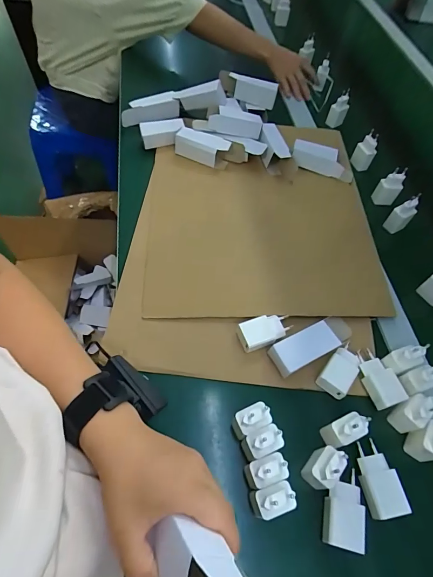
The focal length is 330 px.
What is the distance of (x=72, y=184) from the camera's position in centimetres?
153.8

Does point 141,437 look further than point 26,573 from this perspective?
Yes

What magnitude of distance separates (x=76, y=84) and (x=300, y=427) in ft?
3.565

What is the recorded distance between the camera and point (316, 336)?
45.8cm

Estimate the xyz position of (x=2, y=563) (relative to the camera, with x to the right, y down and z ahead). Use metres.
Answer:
(-0.108, 0.139, 0.169)

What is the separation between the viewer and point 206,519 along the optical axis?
0.756 feet

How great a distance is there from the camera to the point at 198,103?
2.377 feet

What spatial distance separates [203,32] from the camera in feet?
2.640

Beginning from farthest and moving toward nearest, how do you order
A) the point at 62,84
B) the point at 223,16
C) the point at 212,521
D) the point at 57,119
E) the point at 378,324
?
the point at 57,119, the point at 62,84, the point at 223,16, the point at 378,324, the point at 212,521

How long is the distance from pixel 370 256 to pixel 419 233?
0.105m

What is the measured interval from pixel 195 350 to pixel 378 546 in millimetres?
314

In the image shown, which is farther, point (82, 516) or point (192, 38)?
point (192, 38)

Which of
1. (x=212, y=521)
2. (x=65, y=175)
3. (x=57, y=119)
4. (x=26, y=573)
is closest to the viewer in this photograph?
(x=26, y=573)

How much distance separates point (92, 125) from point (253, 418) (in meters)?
1.072

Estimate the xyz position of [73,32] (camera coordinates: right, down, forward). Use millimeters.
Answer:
(-389, -695, 904)

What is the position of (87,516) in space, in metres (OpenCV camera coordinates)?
(-0.097, 0.172, 0.251)

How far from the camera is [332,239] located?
631 millimetres

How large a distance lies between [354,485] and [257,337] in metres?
0.206

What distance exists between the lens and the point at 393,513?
1.213 feet

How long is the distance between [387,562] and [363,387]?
0.632 ft

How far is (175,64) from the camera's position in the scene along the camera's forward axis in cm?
90.1

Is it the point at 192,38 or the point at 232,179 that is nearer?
the point at 232,179

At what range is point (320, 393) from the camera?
0.463 meters
